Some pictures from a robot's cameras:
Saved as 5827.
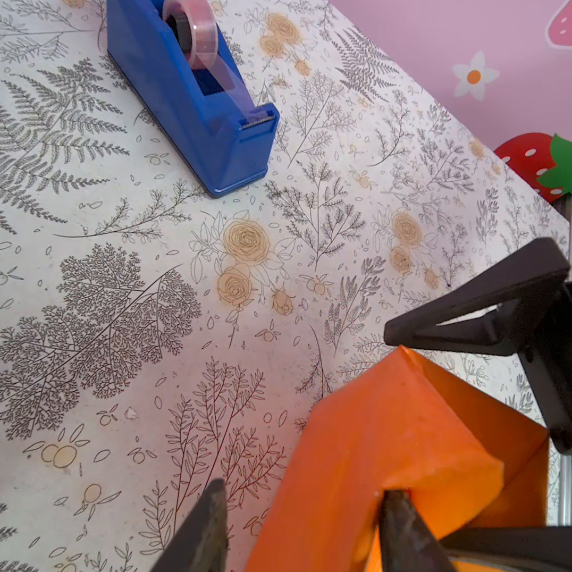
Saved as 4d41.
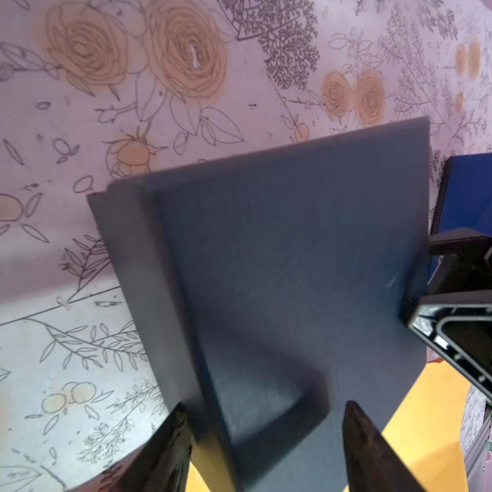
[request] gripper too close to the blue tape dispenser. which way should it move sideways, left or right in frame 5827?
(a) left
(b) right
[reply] b
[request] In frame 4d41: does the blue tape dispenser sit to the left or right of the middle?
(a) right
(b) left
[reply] a
